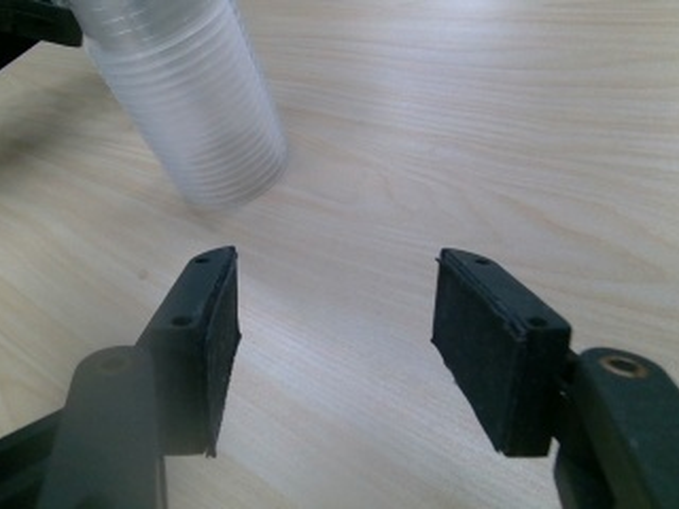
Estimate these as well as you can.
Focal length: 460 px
Q: Would you say pixel (370, 219) sits under 10 centimetres away from the camera?
A. No
B. Yes
A: A
Q: Tell me which of pixel (293, 62) and pixel (607, 73) is more distant from the lens.
A. pixel (607, 73)
B. pixel (293, 62)
A: B
Q: Depth estimate for pixel (187, 62), please.
A. 18.8 centimetres
B. 29.2 centimetres
A: A
Q: Pixel (385, 367) and pixel (54, 81): which is further from the camera?
A. pixel (54, 81)
B. pixel (385, 367)
A: A
Q: What depth does the camera see pixel (353, 300) at?
A. 19.4 centimetres
B. 34.8 centimetres
A: A
Q: What's the length of the vector from pixel (607, 73) to pixel (187, 62)?
A. 29.6 centimetres
B. 42.2 centimetres
C. 20.8 centimetres
A: C
Q: distance pixel (385, 367) and pixel (293, 62)
A. 24.0 centimetres
B. 47.7 centimetres
A: A
